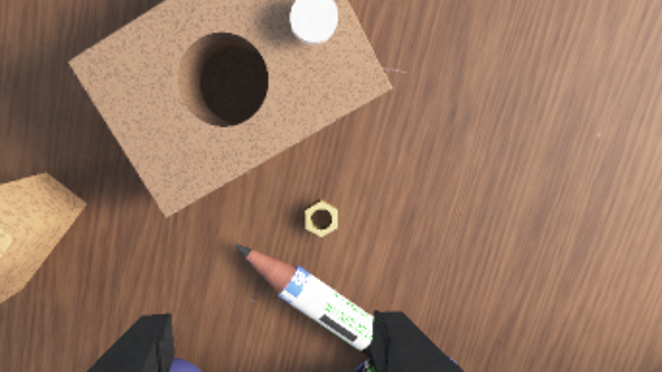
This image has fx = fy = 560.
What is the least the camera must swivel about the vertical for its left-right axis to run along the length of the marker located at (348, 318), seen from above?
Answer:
36 degrees
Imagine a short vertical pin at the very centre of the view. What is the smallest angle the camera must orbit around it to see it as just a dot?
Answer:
9 degrees
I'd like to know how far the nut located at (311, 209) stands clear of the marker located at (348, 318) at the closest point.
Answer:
19 mm
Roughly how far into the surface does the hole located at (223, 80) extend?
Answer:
55 mm
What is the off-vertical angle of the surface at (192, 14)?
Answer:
90 degrees
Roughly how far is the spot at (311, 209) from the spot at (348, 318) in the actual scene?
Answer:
59 mm
